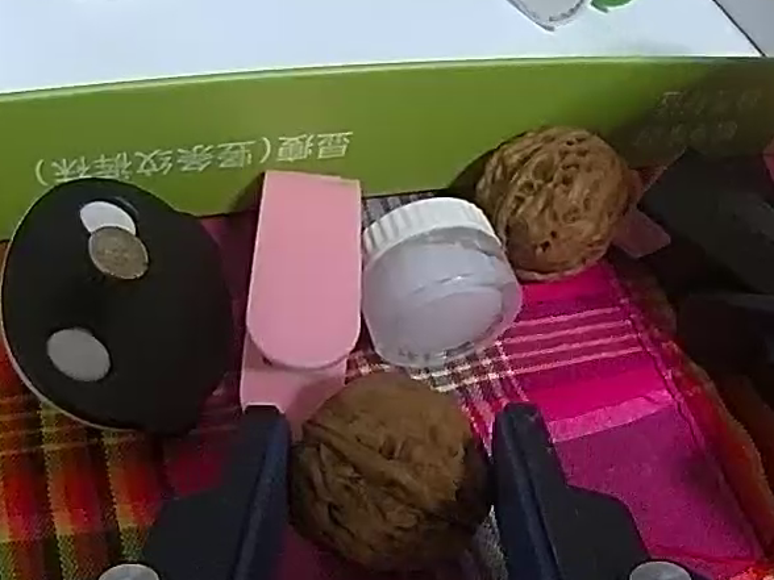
the walnut @ <387, 487> - width: 1.1 in.
the walnut @ <387, 487> range from camera: 4.2 in.
camera-to-box @ <390, 130> distance: 6.1 in.
